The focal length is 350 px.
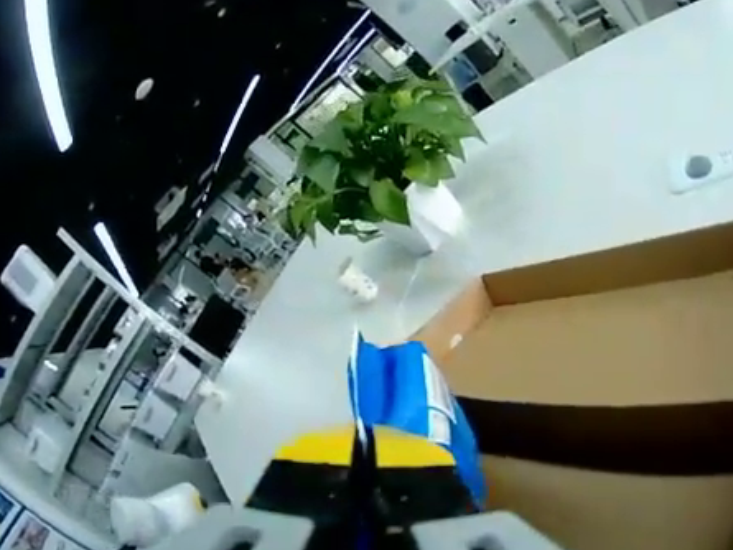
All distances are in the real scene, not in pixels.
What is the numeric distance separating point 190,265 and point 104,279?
4.519 m

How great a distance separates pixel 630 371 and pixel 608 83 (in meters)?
0.616

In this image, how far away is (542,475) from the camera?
0.225m

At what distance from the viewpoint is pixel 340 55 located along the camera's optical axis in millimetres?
5377

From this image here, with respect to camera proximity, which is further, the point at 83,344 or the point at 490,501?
the point at 83,344

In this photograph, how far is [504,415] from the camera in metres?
0.231

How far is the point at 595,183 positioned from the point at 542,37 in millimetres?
2692

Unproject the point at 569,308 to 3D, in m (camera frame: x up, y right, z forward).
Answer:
(-0.033, 0.188, 0.283)

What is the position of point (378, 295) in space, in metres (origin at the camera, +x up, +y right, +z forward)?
(-0.042, 0.023, 0.697)

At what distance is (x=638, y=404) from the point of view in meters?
0.135

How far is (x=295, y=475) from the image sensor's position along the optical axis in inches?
3.17

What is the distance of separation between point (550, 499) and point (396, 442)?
0.212 m

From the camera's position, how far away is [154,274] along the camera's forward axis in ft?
18.334

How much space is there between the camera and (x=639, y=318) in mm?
203

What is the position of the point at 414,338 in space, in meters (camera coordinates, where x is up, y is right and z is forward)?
(-0.060, 0.045, 0.322)

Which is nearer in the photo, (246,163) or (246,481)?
(246,481)

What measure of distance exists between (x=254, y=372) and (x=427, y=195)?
765 mm

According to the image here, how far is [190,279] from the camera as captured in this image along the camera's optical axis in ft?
19.069

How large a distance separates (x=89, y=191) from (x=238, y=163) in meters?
3.580

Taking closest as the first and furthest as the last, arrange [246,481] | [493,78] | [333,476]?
[333,476]
[246,481]
[493,78]

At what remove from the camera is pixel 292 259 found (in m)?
1.703

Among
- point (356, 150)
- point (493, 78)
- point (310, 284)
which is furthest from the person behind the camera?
point (493, 78)
